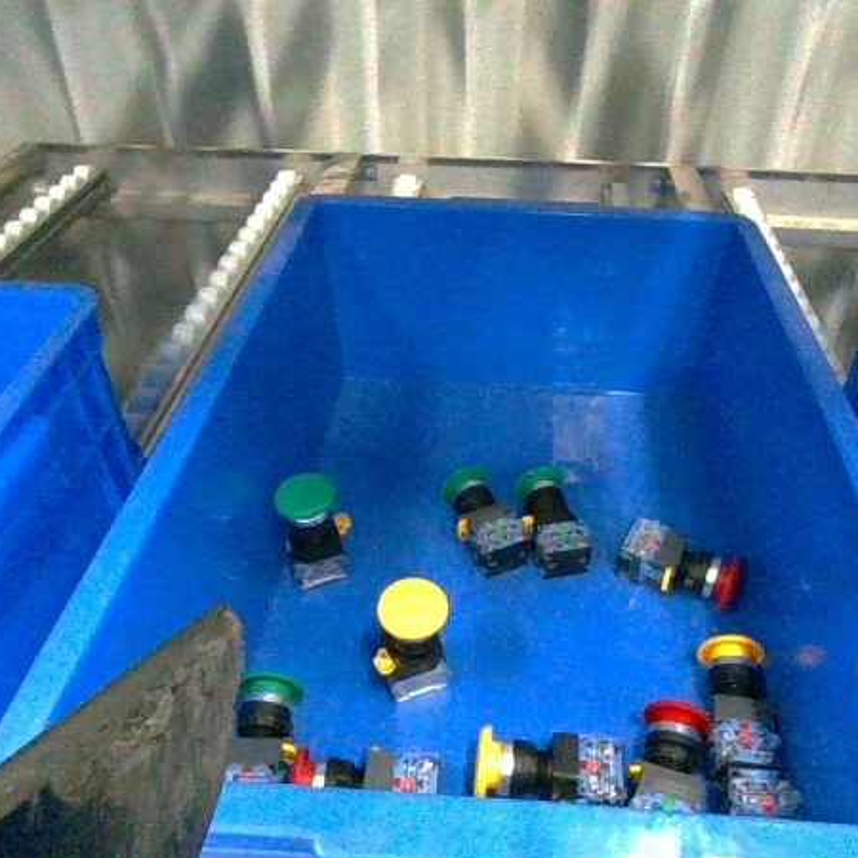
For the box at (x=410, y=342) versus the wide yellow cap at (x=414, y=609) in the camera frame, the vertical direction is up.
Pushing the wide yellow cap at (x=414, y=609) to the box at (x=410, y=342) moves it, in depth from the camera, farther
